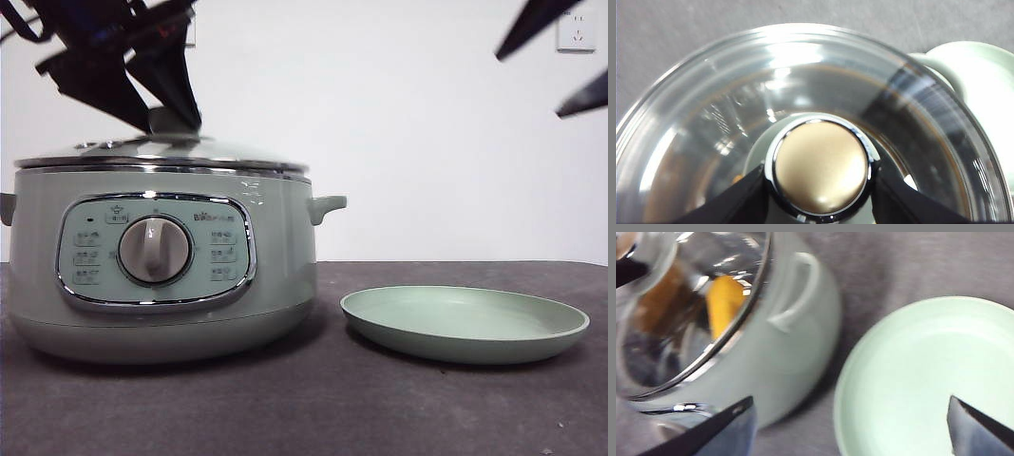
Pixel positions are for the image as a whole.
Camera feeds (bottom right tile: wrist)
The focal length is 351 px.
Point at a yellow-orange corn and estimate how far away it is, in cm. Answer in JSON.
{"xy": [723, 303], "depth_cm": 39.6}
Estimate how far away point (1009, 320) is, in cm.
30.7
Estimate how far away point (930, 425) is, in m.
0.314
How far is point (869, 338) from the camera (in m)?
0.363
